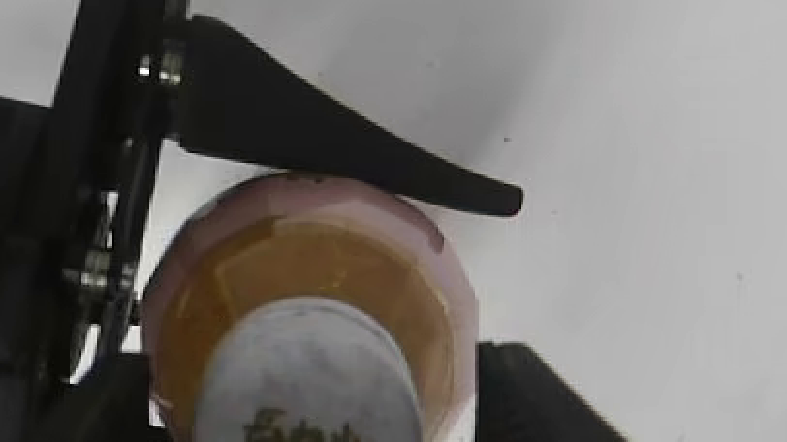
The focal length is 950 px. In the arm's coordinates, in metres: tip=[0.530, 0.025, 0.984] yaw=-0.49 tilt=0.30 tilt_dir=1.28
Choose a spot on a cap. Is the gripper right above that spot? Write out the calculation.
Cap: pixel (305, 425)
Spot straight below the gripper: (313, 420)
Gap right in the image ≈ -0.001 m
Gap up in the image ≈ 0.000 m
Image right, in the arm's axes = (cos(yaw), sin(yaw)) = (cos(-0.49), sin(-0.49)) = (0.882, -0.471)
Image up, in the arm's axes = (-sin(yaw), cos(yaw)) = (0.471, 0.882)
Move = gap right × image right + gap up × image up = -0.001 × (0.882, -0.471) + 0.000 × (0.471, 0.882) = (-0.001, 0.000) m
New position = tip + move = (0.530, 0.025) + (-0.001, 0.000) = (0.529, 0.025) m
Distance to move = √((-0.001)² + 0.000²) = 0.001 m
Lined up (within 0.02 m)? 0.001 < 0.02, so yes
